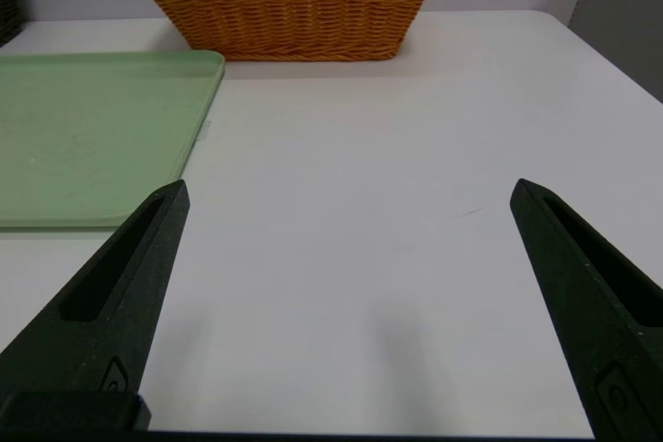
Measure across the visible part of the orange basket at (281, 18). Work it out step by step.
Real size ≈ 24.3 cm
Opposite edges: (169, 18), (414, 18)
Size in the image = 414 - 169 = 245 px
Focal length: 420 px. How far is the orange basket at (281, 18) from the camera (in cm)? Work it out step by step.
Depth = focal length · real size / size in the image = 420 · 24.3 / 245 = 41.7 cm
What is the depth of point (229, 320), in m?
0.218
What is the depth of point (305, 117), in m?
0.372
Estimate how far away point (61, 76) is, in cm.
44.6
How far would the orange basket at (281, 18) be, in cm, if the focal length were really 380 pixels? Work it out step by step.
Depth = focal length · real size / size in the image = 380 · 24.3 / 245 = 37.7 cm
